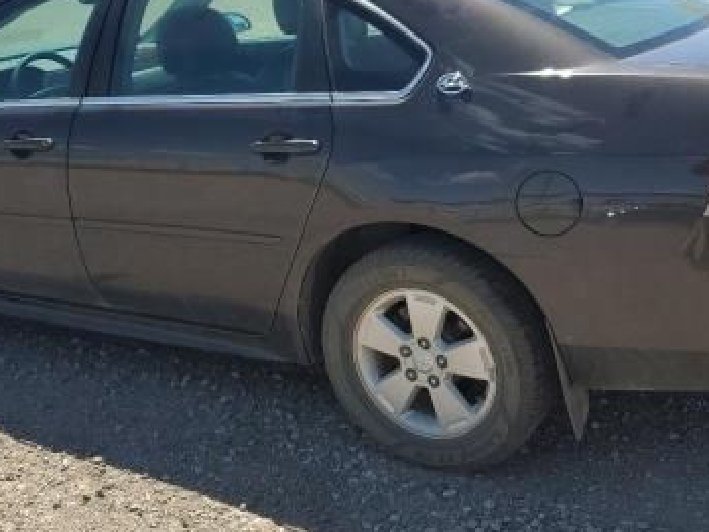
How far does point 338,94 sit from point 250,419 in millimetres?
1243

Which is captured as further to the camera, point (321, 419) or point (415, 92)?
point (321, 419)

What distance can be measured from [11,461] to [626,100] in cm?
235

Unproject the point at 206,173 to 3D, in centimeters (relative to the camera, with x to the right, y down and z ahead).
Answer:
(-48, -30, 339)

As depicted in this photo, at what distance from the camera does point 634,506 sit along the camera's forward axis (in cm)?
307

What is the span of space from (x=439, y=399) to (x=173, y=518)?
2.91ft

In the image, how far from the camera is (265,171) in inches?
129

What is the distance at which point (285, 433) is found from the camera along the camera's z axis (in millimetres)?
3622

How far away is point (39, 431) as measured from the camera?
3775 mm

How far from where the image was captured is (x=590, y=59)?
2.90 meters

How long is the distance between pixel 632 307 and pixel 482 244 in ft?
1.44

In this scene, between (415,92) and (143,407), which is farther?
(143,407)

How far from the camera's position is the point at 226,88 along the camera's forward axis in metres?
3.46

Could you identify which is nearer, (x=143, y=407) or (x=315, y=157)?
(x=315, y=157)

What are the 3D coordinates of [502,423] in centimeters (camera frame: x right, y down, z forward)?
(44, 46, 312)

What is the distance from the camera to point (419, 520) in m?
3.09

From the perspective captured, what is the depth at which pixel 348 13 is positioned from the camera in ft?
10.6

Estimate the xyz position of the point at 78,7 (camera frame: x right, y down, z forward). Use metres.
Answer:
(-1.05, -0.98, 3.90)

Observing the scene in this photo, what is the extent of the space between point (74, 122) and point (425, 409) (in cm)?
162

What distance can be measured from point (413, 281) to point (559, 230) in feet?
1.58

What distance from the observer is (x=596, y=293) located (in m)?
2.84
